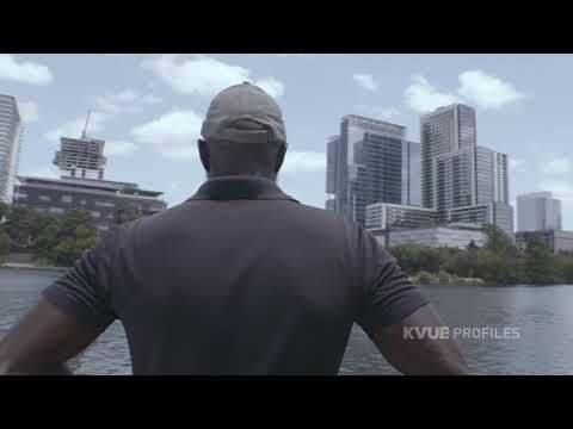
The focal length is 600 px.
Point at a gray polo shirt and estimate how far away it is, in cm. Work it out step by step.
Location: (236, 284)
Endpoints: (47, 291), (416, 287)
Apparent span = √((416 - 47)² + (291 - 287)²) = 369 px
True span ≈ 79.5 cm
Distance = focal length · true span / apparent span = 600 · 79.5 / 369 = 129.3 cm
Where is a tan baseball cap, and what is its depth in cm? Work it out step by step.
Location: (244, 117)
Endpoints: (207, 113), (283, 122)
Apparent span = √((283 - 207)² + (122 - 113)²) = 77 px
True span ≈ 17.6 cm
Distance = focal length · true span / apparent span = 600 · 17.6 / 77 = 137.1 cm
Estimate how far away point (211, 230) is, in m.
1.29
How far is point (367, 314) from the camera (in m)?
1.35
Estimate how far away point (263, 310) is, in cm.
126.1
